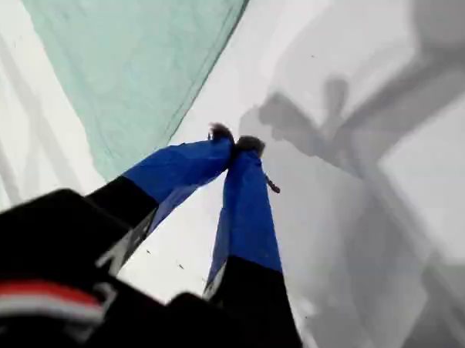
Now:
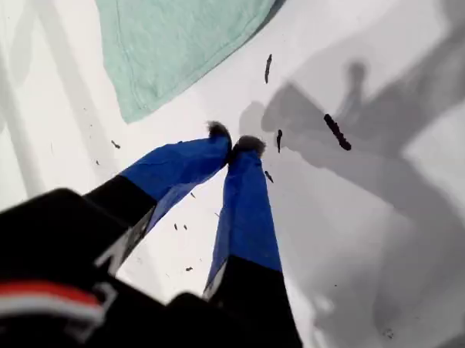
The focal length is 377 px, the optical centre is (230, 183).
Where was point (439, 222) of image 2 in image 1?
[352, 212]
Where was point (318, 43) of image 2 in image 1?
[237, 107]
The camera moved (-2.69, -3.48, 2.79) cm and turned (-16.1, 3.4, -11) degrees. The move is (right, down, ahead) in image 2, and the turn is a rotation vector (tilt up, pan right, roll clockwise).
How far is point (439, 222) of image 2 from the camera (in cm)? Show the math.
Match in image 1: (352, 212)
Lens distortion: small
With the camera's turn undone = (352, 212) rotated by (16.1, -3.4, 11) degrees = (331, 127)
Shift in x = 331 − 439 = -108 px
Pixels from centre = 331 − 230 = 101 px
Depth = (focal length × move right − pixels from centre × move ahead) / shift = (377 × (-2.69) − 101 × 2.79) / (-108) = (-1014.13 − 281.79) / (-108) = -1295.92 / (-108) = 12.0 cm
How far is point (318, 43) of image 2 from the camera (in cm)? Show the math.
Match in image 1: (237, 107)
Lens distortion: small
With the camera's turn undone = (237, 107) rotated by (16.1, -3.4, 11) degrees = (241, -12)
Shift in x = 241 − 318 = -77 px
Pixels from centre = 241 − 230 = 11 px
Depth = (focal length × move right − pixels from centre × move ahead) / shift = (377 × (-2.69) − 11 × 2.79) / (-77) = (-1014.13 − 30.69) / (-77) = -1044.82 / (-77) = 13.6 cm
